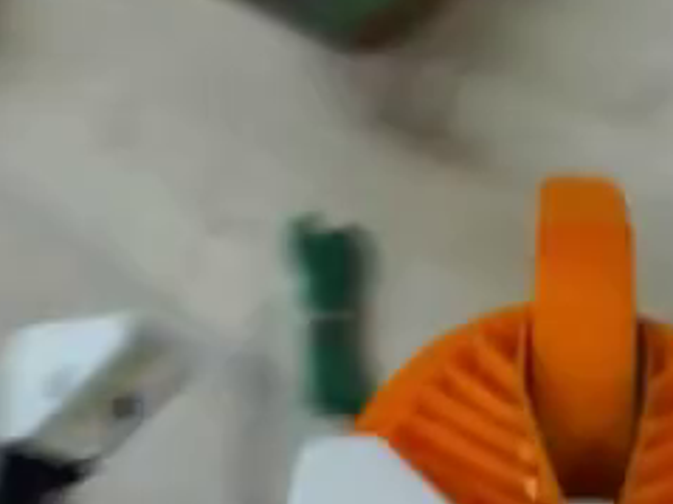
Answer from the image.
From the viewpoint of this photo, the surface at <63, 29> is 709 millimeters away.
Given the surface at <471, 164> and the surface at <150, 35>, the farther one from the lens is the surface at <150, 35>.
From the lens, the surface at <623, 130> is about 445 millimeters away.
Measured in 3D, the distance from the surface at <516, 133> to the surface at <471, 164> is 27 millimeters.
